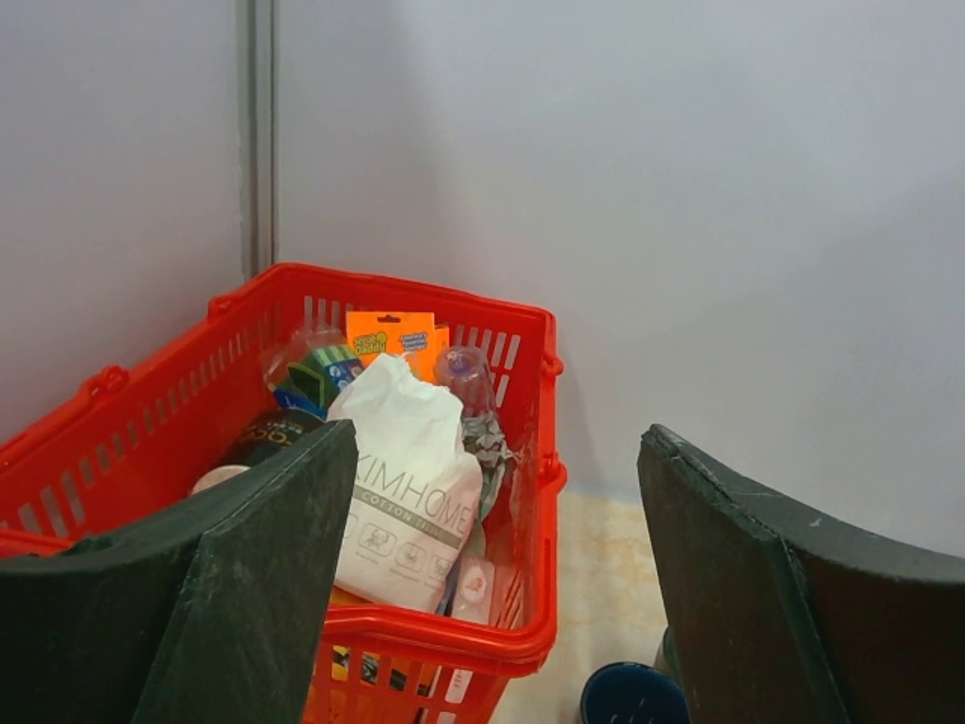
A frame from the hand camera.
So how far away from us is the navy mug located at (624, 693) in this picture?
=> 444mm from the camera.
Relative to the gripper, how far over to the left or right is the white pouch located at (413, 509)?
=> Should be 54mm left.
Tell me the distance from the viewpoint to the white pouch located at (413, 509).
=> Somewhere near 399mm.
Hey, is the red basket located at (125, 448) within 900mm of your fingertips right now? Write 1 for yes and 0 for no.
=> 1
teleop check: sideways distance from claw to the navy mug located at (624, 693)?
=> Just about 101mm right.
